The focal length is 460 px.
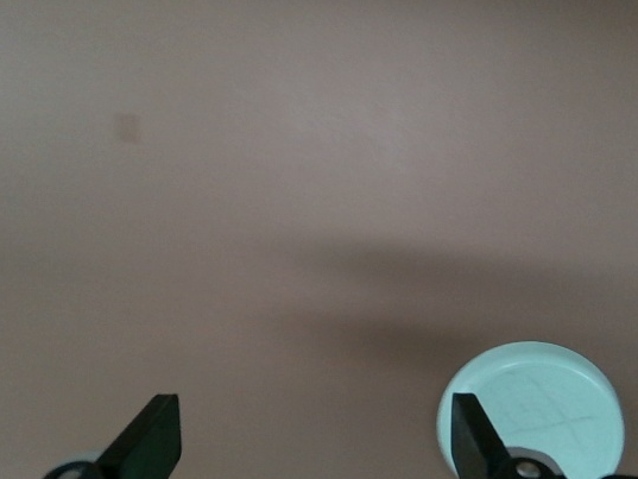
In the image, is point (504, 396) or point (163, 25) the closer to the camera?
point (504, 396)

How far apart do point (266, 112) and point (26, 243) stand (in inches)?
12.03

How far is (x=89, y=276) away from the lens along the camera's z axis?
1.688ft

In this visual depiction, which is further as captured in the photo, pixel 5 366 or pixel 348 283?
pixel 5 366

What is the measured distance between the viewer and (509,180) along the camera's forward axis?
1.404ft

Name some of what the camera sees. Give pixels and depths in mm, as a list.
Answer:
- green plate (543, 409): 421 mm

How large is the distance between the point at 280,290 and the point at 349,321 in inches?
3.07

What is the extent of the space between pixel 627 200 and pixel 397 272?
228 mm

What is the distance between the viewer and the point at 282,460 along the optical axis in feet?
1.68

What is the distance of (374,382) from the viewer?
0.48 meters

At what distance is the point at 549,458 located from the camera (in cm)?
42.0

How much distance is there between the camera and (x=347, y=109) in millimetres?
443

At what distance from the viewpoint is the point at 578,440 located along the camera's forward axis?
1.368ft

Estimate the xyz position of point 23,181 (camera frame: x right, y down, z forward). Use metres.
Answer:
(-0.318, -0.063, 0.510)

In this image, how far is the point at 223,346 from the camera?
19.76 inches

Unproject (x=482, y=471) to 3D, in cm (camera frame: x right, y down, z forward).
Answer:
(4.2, 5.9, 11.5)

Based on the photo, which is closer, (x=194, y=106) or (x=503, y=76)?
(x=503, y=76)

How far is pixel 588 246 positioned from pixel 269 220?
31.4 cm
